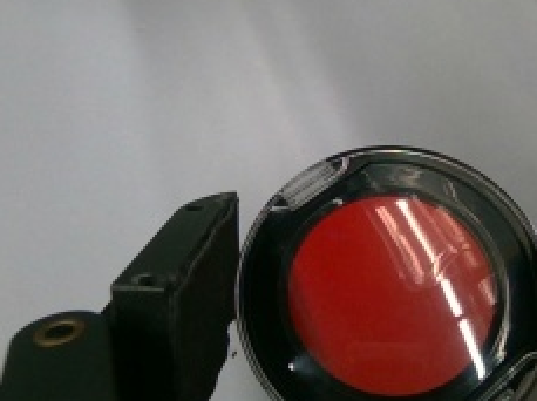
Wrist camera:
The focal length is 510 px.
If I'm looking through this camera, how far away is the red disc?
Options: 4.7 inches | 3.2 inches
3.2 inches
open gripper how much for the red disc?
Options: 1.3 inches | 5.1 inches | 2.6 inches
1.3 inches
